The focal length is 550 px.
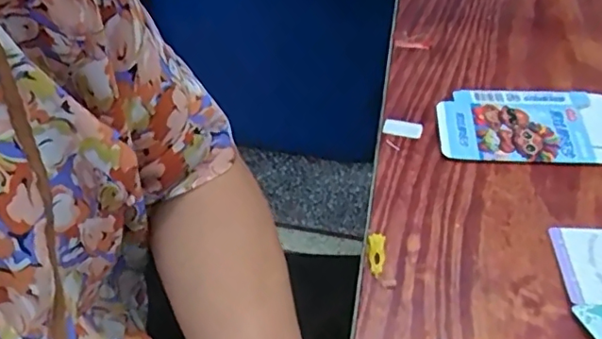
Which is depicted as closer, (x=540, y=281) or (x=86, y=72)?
(x=86, y=72)

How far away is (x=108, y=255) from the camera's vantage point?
299mm

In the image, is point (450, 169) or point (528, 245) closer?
point (528, 245)

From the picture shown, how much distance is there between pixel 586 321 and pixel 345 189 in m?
0.899

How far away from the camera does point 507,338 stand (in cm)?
35.7

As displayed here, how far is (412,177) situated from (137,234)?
0.224 metres

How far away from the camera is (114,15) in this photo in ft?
0.846

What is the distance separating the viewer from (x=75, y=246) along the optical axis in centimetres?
26.6

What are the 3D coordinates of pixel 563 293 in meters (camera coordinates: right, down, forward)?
(0.175, 0.082, 0.372)

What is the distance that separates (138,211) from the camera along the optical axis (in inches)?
12.35

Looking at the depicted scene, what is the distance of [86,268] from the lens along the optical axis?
0.933 feet

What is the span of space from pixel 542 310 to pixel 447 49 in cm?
28.0

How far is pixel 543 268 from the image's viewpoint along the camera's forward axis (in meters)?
0.386

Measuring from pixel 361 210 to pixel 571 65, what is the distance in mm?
711

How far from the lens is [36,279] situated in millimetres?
231

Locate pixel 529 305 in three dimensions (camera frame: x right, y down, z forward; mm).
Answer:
(152, 90, 371)

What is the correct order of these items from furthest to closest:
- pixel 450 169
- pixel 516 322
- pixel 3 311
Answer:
pixel 450 169
pixel 516 322
pixel 3 311

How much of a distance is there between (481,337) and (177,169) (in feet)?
0.719

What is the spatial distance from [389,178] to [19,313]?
0.286 m

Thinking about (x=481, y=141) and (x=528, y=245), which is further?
(x=481, y=141)

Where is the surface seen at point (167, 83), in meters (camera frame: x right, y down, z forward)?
(-0.073, -0.047, 0.299)

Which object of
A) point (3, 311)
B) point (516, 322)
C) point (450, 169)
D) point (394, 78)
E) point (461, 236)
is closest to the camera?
point (3, 311)

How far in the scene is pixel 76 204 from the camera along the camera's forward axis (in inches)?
10.20
